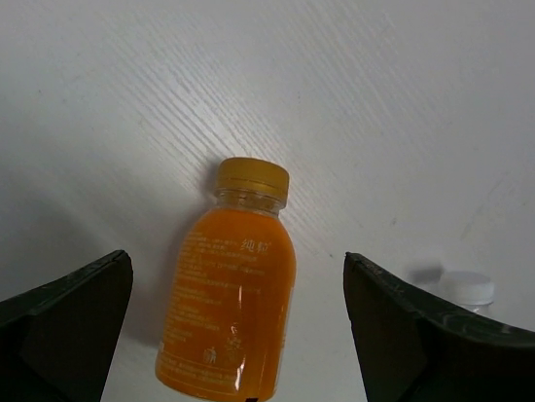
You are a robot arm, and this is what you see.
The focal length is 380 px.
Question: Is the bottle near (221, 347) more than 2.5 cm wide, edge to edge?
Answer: Yes

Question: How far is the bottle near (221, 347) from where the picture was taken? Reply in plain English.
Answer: About 17.0 cm.

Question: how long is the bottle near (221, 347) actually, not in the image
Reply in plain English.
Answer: 11.6 cm, roughly.

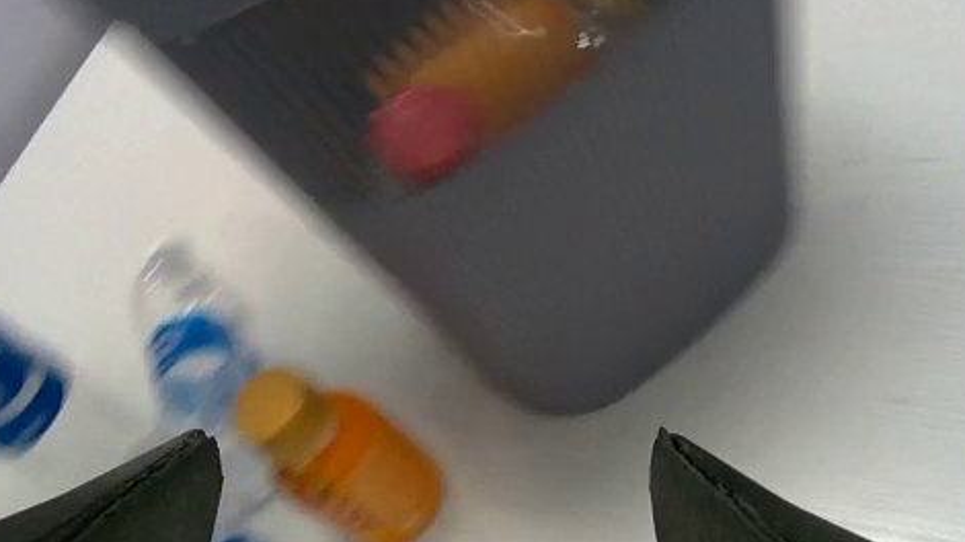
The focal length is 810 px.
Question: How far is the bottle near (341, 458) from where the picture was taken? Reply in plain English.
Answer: About 36.7 cm.

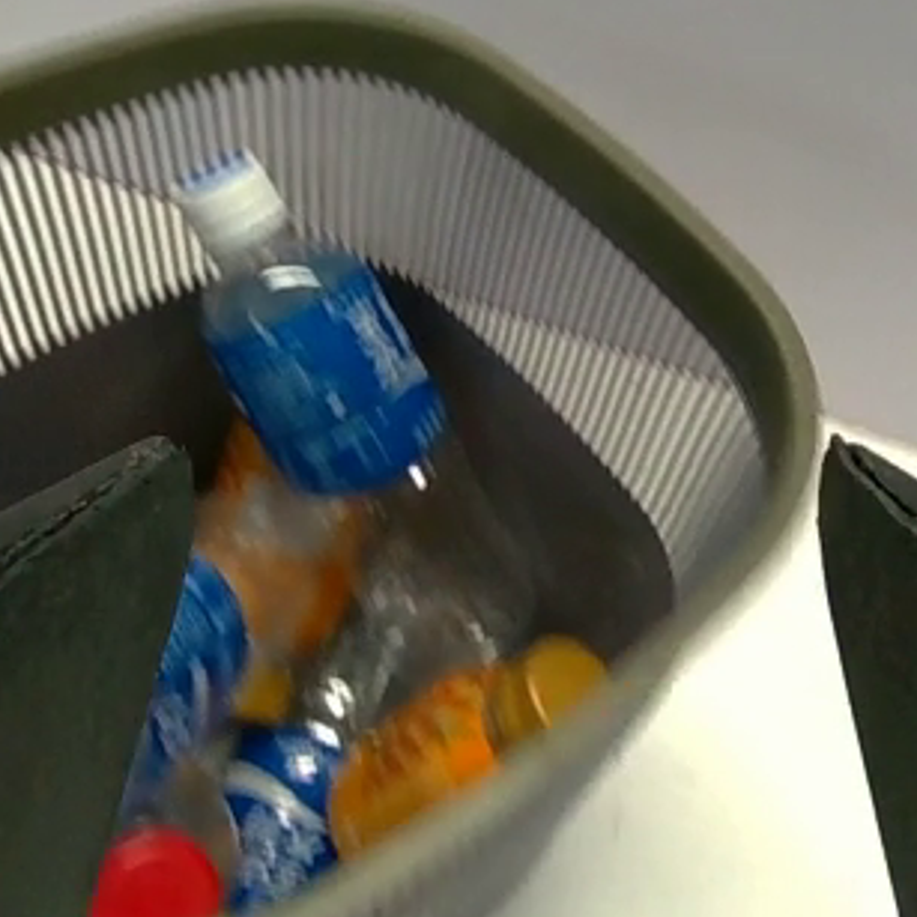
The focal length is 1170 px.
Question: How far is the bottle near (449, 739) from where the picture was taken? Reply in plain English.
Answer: About 39.0 cm.

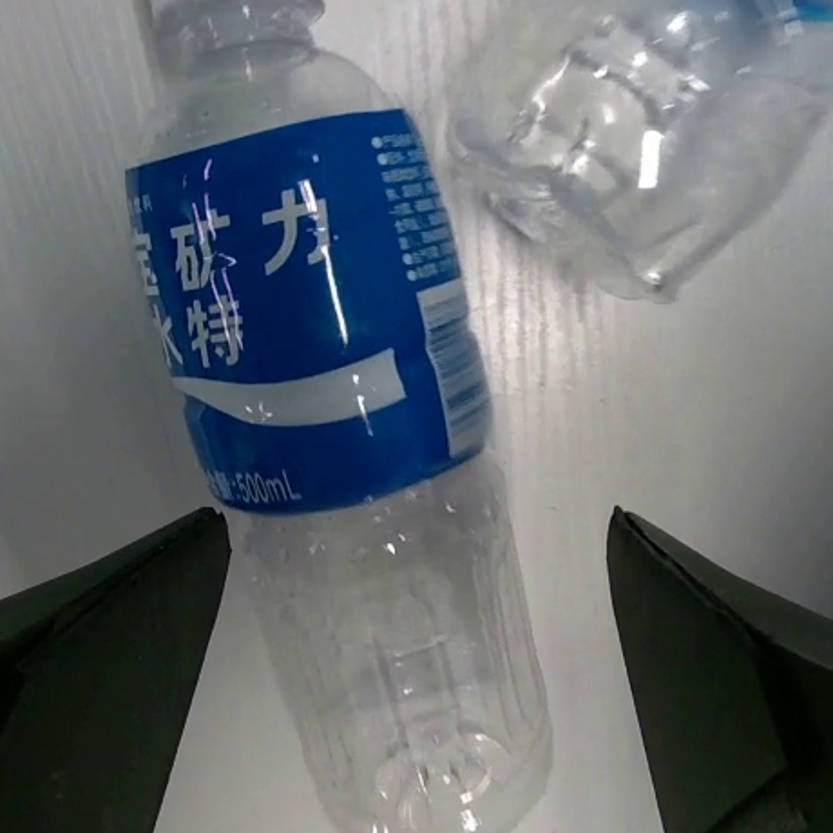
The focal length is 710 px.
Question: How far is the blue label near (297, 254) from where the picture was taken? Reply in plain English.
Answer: About 12.1 cm.

